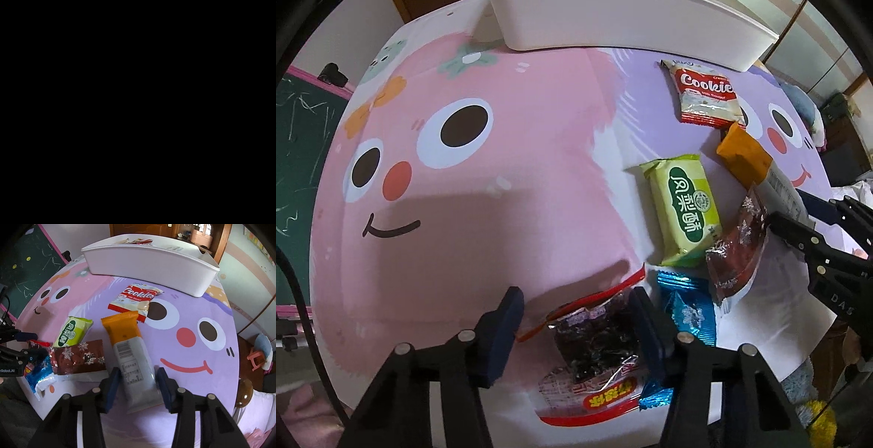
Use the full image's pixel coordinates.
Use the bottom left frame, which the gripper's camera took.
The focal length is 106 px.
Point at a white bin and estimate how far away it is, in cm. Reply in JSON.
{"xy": [150, 268], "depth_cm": 16.9}
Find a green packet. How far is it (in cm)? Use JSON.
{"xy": [72, 332], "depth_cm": 13.2}
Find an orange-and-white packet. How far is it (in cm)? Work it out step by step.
Pixel: (127, 344)
Edge pixels: (118, 365), (149, 356)
Apparent span = sqrt((149 - 118)^2 + (365 - 356)^2) = 32 px
Physical span: about 3.5 cm
Distance from the camera = focal length * physical span / apparent span = 106 * 3.5 / 32 = 11.6 cm
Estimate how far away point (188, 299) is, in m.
0.184
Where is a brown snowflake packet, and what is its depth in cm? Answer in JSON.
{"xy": [79, 358], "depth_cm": 11.0}
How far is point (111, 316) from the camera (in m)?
0.138
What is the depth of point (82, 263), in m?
0.289
